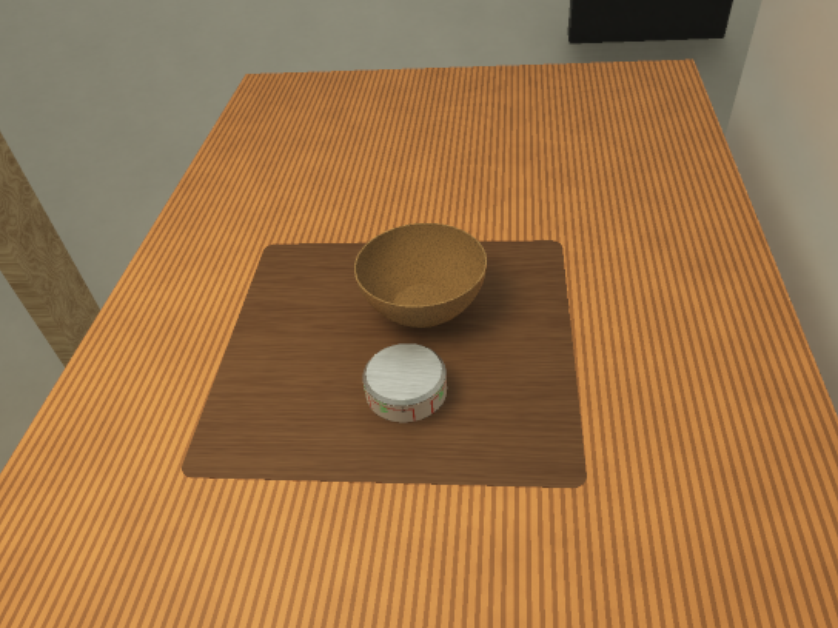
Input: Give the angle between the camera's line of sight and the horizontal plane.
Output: roughly 43°
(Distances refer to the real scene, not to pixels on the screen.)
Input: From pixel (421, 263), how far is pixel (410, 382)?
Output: roughly 20.3 centimetres
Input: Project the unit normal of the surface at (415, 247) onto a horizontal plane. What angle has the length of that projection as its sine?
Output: roughly 65°
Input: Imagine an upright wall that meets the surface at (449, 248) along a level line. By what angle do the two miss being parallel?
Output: roughly 24°
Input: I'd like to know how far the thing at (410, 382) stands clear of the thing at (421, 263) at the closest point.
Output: roughly 2.5 centimetres
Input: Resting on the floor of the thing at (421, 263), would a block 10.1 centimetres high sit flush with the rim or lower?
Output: no
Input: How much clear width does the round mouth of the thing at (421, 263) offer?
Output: roughly 14.4 centimetres
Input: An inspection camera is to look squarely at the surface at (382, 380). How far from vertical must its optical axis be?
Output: roughly 0°
